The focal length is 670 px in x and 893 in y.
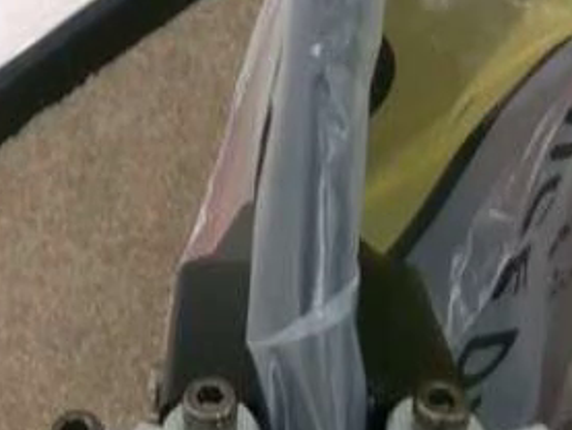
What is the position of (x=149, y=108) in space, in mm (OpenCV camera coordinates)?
(-101, -59, 492)

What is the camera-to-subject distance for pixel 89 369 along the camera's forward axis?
43.5cm

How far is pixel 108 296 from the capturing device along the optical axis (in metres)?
0.451

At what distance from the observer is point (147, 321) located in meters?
0.448

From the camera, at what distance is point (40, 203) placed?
0.464 m

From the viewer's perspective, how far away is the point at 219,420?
3.58 inches

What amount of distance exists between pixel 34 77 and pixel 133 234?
10.7cm

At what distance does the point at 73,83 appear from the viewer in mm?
484

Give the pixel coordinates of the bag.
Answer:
[327, 160]

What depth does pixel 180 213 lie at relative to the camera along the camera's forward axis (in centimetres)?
47.2

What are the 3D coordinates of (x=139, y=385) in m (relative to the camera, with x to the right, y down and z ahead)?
(-0.097, 0.085, 0.434)

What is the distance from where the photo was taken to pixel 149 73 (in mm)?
499
